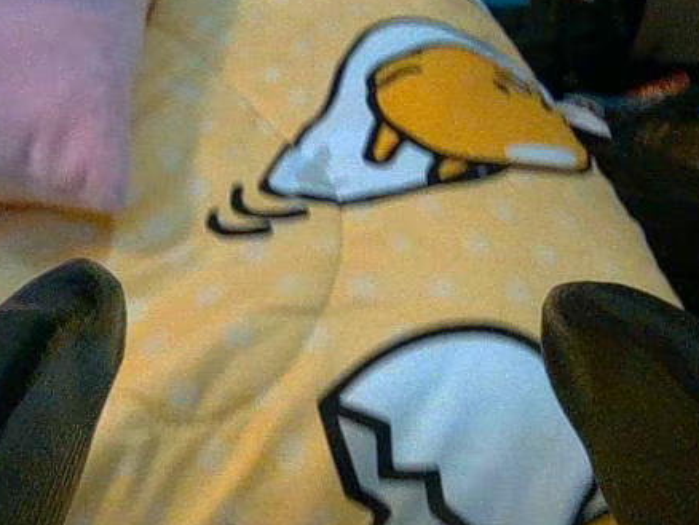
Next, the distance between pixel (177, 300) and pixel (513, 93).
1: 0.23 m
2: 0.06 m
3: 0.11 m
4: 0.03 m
1

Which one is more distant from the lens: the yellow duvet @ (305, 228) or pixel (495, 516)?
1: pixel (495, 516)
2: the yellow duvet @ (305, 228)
2

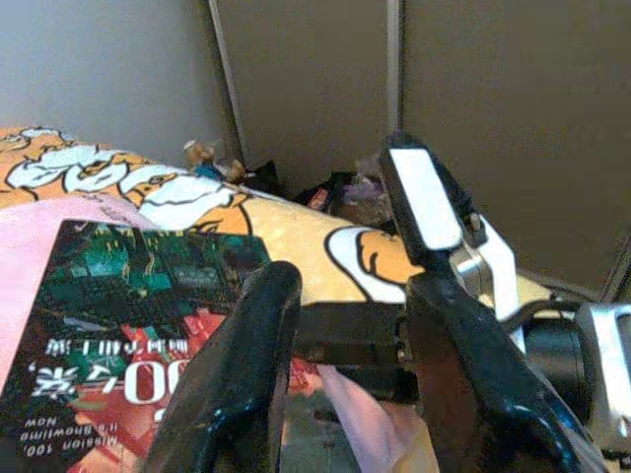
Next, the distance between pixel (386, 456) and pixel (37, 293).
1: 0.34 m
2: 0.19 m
2

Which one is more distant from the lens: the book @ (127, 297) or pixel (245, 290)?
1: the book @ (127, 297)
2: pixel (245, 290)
1

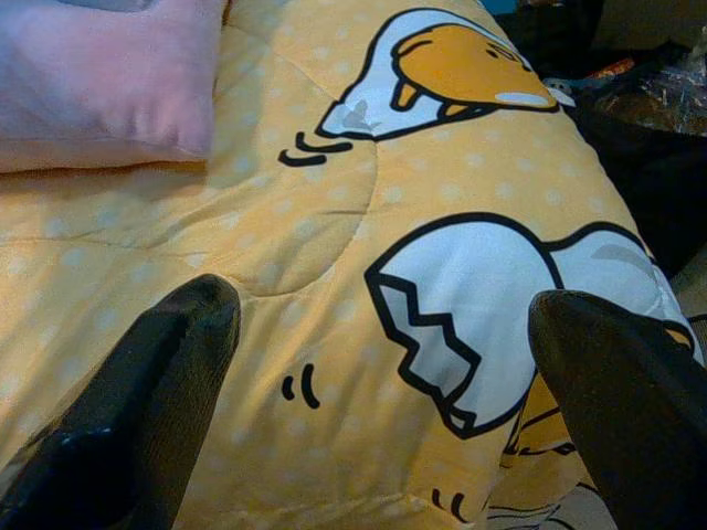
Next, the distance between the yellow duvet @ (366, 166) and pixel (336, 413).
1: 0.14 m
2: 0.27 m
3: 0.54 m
1

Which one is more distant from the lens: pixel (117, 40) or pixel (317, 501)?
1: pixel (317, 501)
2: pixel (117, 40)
1

